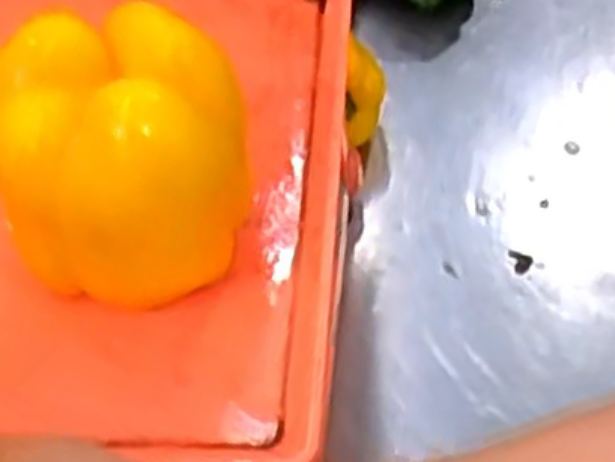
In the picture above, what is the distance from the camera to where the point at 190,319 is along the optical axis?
42.8 centimetres

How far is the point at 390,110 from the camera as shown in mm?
665

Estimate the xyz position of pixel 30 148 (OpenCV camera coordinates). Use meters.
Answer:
(-0.096, -0.029, 0.382)

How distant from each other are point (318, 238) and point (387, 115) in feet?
0.788

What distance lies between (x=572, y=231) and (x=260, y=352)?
0.830ft

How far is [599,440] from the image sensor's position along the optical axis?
297 mm

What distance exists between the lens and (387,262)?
0.585m

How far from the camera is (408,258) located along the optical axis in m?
0.586

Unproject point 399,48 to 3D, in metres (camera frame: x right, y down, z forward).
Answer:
(0.061, -0.121, 0.699)

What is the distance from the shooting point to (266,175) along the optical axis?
474mm

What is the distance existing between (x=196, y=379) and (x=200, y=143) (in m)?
0.091

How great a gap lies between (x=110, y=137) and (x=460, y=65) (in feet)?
1.204

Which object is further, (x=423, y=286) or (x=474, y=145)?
(x=474, y=145)

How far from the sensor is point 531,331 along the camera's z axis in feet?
1.826

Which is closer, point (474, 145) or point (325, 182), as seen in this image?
point (325, 182)

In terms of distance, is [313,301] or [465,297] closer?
[313,301]

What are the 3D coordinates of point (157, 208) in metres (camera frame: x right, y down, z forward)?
(-0.053, -0.008, 0.384)

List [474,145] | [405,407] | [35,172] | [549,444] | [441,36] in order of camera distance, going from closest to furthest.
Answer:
[549,444] → [35,172] → [405,407] → [474,145] → [441,36]

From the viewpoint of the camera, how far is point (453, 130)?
2.145ft

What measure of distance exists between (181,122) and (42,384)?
115 mm

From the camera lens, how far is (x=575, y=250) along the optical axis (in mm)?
587

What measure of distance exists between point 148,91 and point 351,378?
0.688 ft

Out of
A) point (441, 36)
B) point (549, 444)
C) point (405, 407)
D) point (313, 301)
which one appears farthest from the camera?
point (441, 36)
